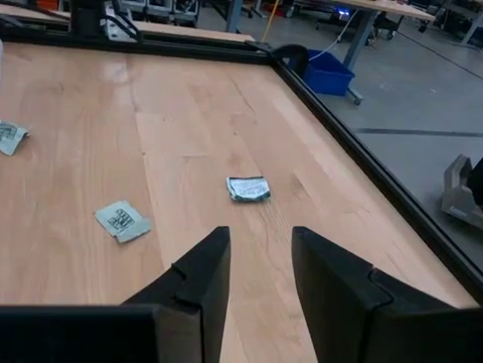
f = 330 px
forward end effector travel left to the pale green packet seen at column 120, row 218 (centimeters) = 17.7
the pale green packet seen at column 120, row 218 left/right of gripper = left
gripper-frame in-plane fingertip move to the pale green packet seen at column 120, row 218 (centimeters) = 11.2 left, then 8.1 down
